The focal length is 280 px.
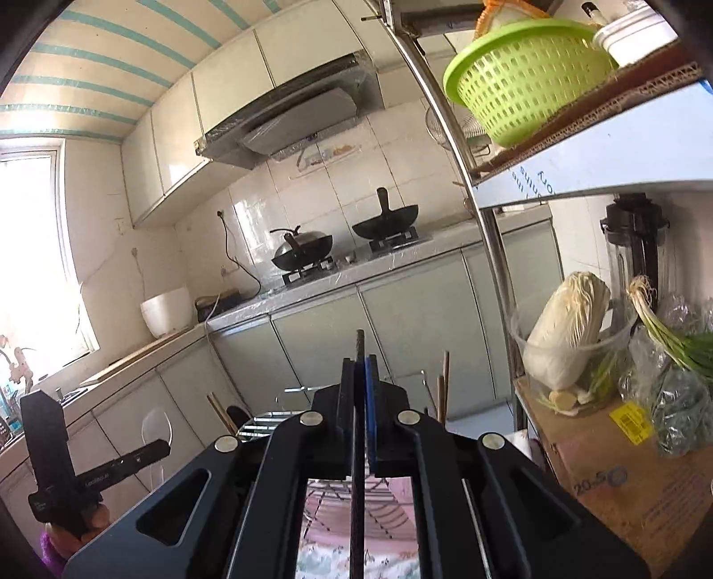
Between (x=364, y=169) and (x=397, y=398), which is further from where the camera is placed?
(x=364, y=169)

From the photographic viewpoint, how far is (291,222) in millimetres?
1544

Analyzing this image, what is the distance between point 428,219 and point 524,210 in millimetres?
633

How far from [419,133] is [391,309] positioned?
1.006 m

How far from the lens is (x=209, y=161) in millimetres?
1124

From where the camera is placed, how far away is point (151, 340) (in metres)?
1.272

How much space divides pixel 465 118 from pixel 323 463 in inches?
22.84

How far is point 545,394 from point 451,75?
477mm

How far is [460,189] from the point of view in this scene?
132.1cm

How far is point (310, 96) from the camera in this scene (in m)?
0.976

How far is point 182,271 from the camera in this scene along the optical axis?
1706mm

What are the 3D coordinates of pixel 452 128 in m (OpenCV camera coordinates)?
(0.165, -0.288, 0.395)

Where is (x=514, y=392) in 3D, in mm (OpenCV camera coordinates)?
(334, 211, 495)

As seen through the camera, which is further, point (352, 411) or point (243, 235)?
point (243, 235)

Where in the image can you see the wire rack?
[268, 421]

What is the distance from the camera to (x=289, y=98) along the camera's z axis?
2.998 feet

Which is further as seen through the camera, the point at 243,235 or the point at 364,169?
the point at 243,235

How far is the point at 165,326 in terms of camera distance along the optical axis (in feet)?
3.892
